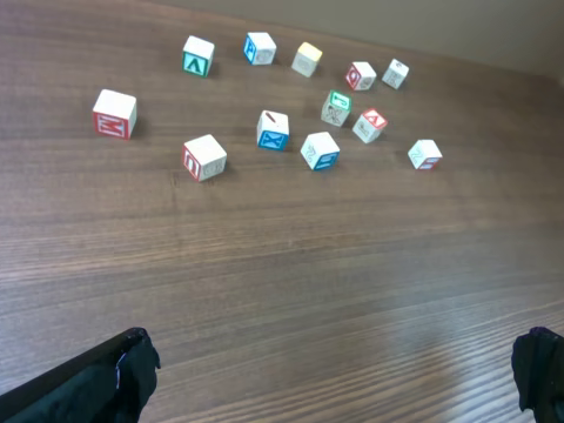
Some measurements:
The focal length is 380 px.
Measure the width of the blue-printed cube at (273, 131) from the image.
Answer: 3.4 cm
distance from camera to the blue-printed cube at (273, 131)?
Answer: 42.3 cm
